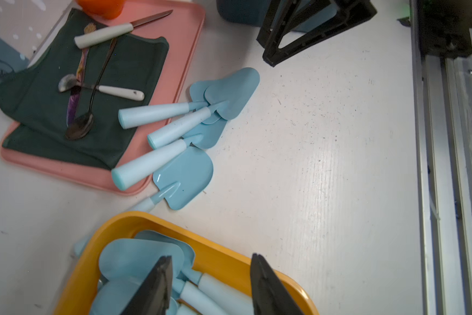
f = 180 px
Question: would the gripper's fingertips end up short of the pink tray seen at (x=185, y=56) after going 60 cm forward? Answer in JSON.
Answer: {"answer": false}

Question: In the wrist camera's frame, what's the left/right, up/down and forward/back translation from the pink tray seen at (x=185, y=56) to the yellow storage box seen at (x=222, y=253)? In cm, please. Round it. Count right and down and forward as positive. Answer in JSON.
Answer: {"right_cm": 6, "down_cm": 27, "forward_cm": -16}

